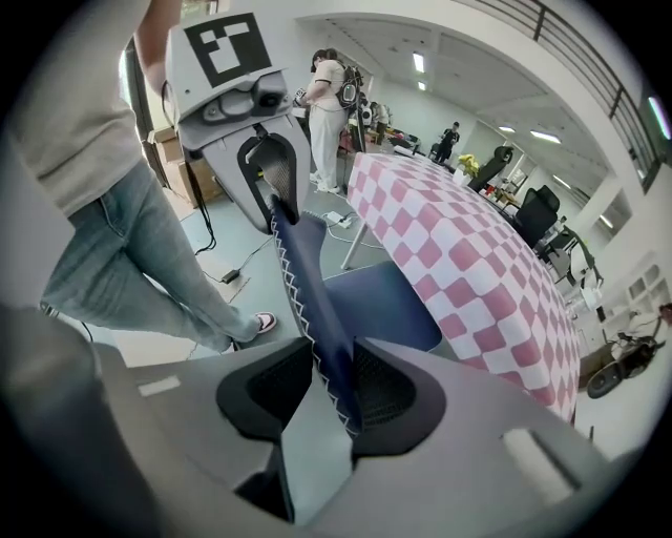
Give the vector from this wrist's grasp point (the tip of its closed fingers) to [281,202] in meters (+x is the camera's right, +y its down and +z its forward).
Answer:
(-0.054, -0.124, 0.059)

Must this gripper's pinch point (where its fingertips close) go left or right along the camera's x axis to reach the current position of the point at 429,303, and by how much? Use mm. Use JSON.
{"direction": "right", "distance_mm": 301}

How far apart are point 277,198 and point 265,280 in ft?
2.98

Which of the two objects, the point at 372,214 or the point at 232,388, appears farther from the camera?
the point at 372,214

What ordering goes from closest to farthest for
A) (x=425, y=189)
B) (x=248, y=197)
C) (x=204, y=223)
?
(x=248, y=197), (x=425, y=189), (x=204, y=223)

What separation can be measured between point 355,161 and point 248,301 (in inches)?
37.11

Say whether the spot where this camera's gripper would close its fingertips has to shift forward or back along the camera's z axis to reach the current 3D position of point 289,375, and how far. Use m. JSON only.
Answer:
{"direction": "back", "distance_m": 0.040}

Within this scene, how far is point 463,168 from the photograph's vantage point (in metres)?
0.52

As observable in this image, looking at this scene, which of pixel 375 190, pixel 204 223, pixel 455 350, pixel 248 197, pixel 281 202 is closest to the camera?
pixel 248 197

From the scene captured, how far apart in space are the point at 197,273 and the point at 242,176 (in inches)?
21.80

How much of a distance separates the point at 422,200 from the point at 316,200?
139.8 cm

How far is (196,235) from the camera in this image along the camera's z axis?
1.10m

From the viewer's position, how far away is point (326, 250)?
1204 mm

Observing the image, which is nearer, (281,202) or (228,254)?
(281,202)

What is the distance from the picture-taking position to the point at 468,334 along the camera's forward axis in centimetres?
32.4

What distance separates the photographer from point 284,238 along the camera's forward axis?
0.13 metres

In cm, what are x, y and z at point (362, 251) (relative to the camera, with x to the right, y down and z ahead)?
(21.6, -10.5, 125.5)

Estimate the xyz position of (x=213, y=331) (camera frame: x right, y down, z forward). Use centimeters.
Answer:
(-56.0, 30.7, 58.1)

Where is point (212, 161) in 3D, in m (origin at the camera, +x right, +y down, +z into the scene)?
(-0.101, -0.084, 0.095)

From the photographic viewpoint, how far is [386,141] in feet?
15.45

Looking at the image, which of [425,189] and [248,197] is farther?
[425,189]

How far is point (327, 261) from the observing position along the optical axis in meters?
1.15

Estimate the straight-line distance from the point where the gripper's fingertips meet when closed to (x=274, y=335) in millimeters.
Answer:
817

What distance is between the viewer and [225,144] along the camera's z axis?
0.313ft

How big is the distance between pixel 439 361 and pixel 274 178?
216 mm

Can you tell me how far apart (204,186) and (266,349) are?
2.01m

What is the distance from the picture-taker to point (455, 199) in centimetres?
45.7
